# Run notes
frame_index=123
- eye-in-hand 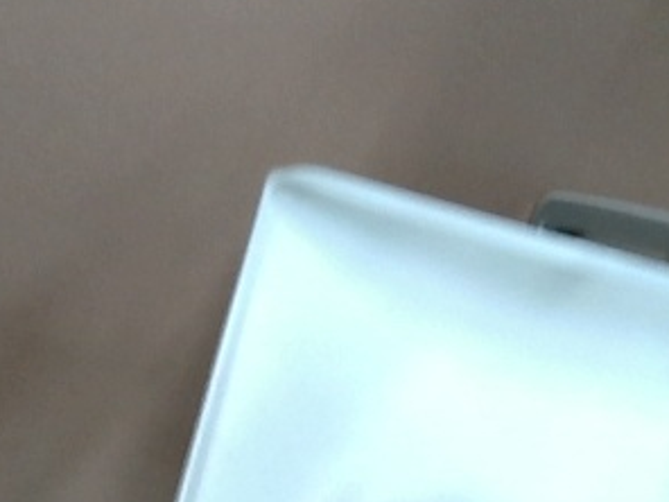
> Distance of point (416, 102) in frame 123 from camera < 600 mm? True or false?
true
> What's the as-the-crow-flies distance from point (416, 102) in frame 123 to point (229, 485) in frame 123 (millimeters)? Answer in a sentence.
Point (416, 102) in frame 123 and point (229, 485) in frame 123 are 202 mm apart.
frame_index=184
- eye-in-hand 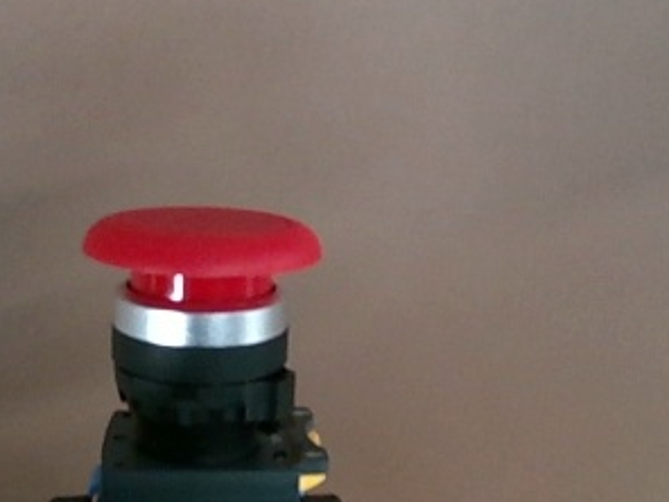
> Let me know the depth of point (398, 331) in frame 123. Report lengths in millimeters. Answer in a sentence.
Point (398, 331) in frame 123 appears at a camera distance of 245 mm.
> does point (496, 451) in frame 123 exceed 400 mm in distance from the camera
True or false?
false
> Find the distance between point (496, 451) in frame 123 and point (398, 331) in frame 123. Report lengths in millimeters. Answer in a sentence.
Point (496, 451) in frame 123 and point (398, 331) in frame 123 sit about 46 mm from each other.
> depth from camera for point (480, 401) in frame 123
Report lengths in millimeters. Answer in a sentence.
Looking through the camera, point (480, 401) in frame 123 is about 252 mm away.
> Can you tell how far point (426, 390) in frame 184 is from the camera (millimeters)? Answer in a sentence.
Looking through the camera, point (426, 390) in frame 184 is about 363 mm away.
